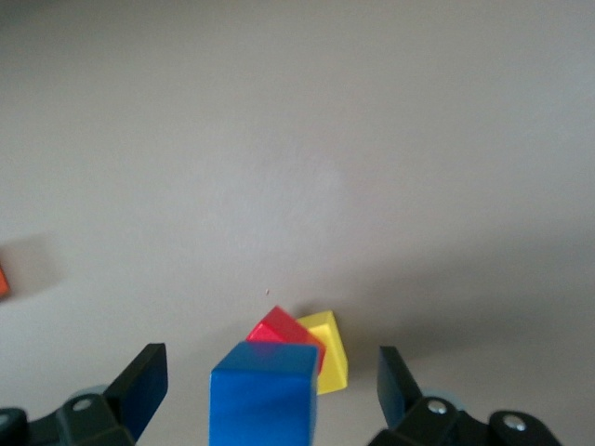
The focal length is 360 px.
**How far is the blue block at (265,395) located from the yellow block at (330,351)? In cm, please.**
Around 12.2 centimeters.

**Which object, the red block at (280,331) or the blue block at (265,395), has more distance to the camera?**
I think the red block.

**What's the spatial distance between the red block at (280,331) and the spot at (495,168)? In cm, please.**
About 21.9 centimeters apart.

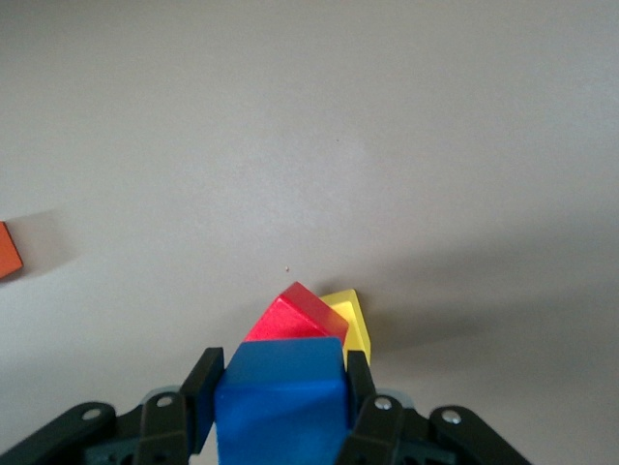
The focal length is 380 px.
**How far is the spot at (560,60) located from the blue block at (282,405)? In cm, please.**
Around 31.0 centimeters.

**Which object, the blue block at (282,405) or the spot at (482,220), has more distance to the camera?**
I think the spot at (482,220).

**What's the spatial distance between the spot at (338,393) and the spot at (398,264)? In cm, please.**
About 18.3 centimeters apart.

